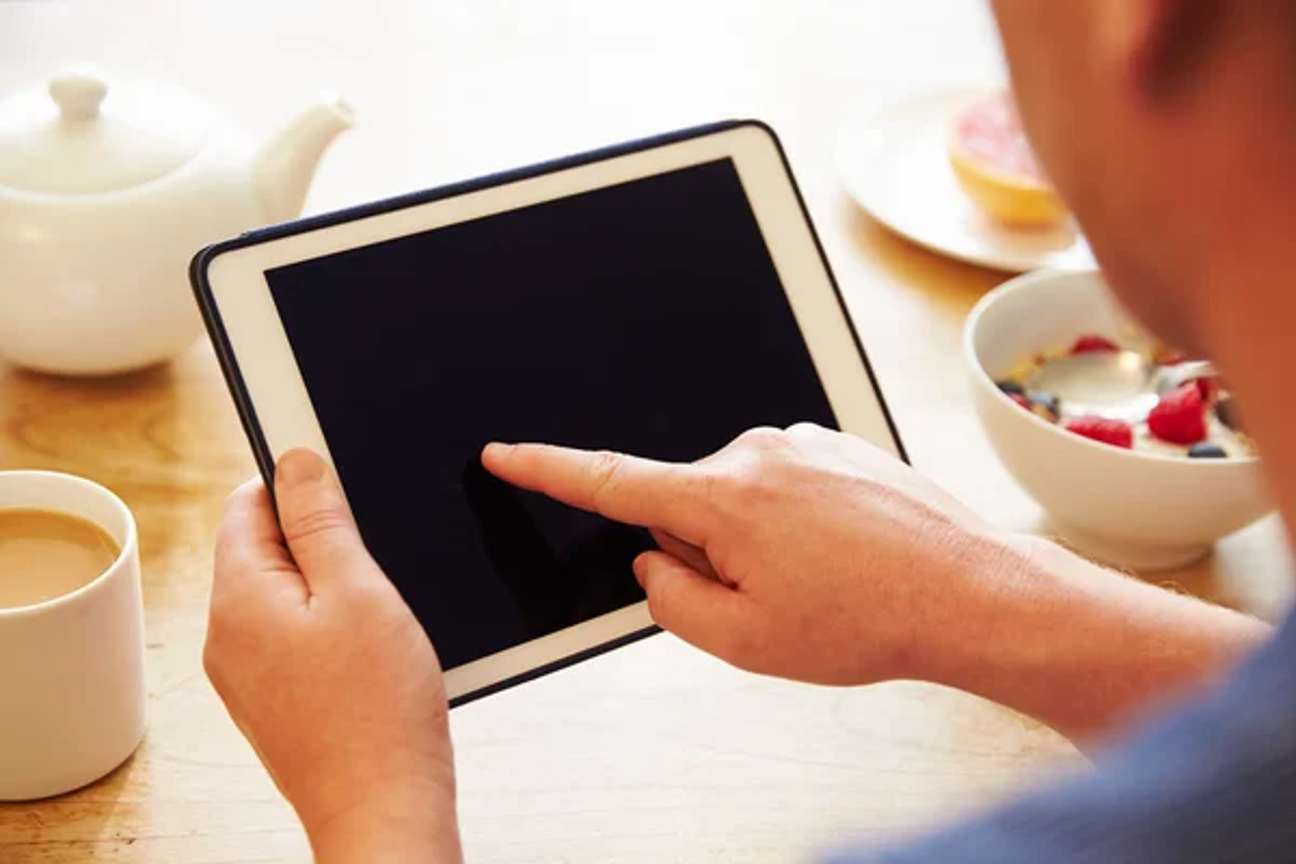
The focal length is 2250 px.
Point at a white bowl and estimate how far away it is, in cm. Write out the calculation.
Pixel: (1089, 469)
Edges: (981, 301), (1195, 560)
Size in pixels = sqrt((1195 - 981)^2 + (560 - 301)^2) = 336 px
Real size ≈ 14.5 cm
Distance = focal length * real size / size in pixels = 2250 * 14.5 / 336 = 97.1 cm
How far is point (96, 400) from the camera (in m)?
1.030
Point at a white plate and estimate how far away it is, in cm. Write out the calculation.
Pixel: (934, 193)
Edges: (847, 124), (1091, 268)
Size in pixels = sqrt((1091 - 847)^2 + (268 - 124)^2) = 283 px
Real size ≈ 15.6 cm
Distance = focal length * real size / size in pixels = 2250 * 15.6 / 283 = 124.0 cm
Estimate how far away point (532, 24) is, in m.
1.380
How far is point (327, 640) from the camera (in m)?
0.789
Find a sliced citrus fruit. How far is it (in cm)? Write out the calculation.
Pixel: (1001, 165)
Edges: (968, 106), (1037, 225)
Size in pixels = sqrt((1037 - 968)^2 + (225 - 106)^2) = 138 px
Real size ≈ 7.4 cm
Distance = focal length * real size / size in pixels = 2250 * 7.4 / 138 = 120.7 cm
